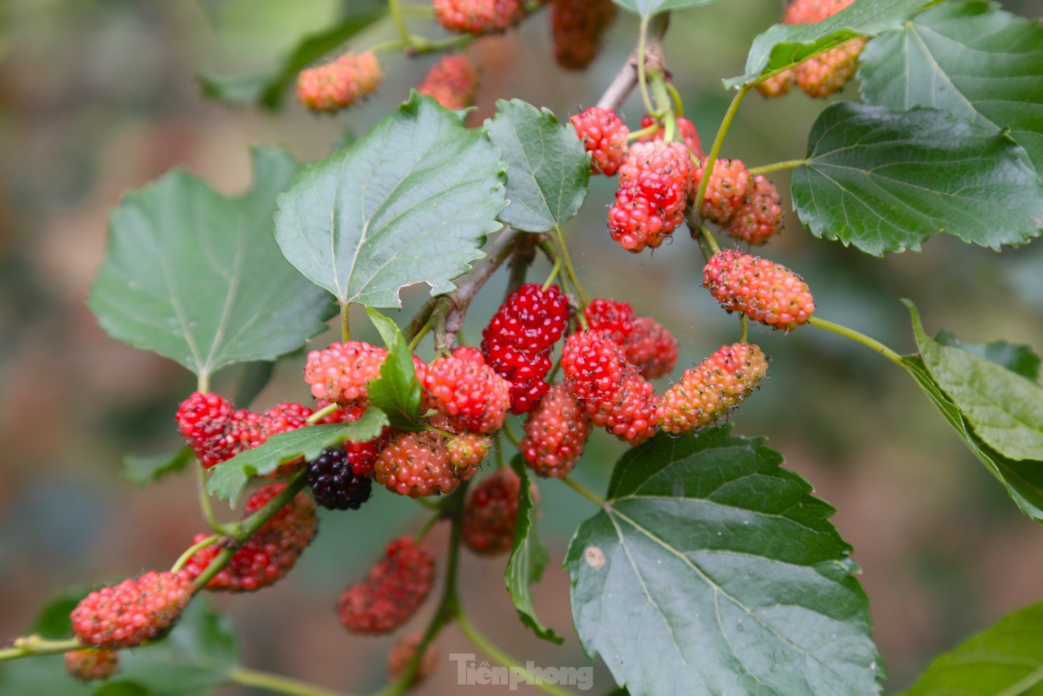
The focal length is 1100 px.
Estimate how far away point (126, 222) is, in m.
0.307
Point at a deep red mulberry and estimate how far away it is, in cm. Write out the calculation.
Location: (650, 194)
Opposite edges: (629, 250), (671, 142)
Span in the image = sqrt((671 - 629)^2 + (250 - 142)^2) = 116 px
True span ≈ 2.3 cm
Depth = focal length * true span / span in the image = 1100 * 2.3 / 116 = 21.8 cm
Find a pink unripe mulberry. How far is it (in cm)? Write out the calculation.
Location: (758, 289)
Opposite edges: (704, 266), (810, 313)
Span in the image = sqrt((810 - 704)^2 + (313 - 266)^2) = 116 px
True span ≈ 2.2 cm
Depth = focal length * true span / span in the image = 1100 * 2.2 / 116 = 20.9 cm
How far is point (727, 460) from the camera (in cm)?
23.3
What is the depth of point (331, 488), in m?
0.225
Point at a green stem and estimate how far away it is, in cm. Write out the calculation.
Location: (718, 144)
Opposite edges: (696, 211), (744, 85)
Span in the image = sqrt((744 - 696)^2 + (211 - 85)^2) = 135 px
True span ≈ 2.5 cm
Depth = focal length * true span / span in the image = 1100 * 2.5 / 135 = 20.4 cm
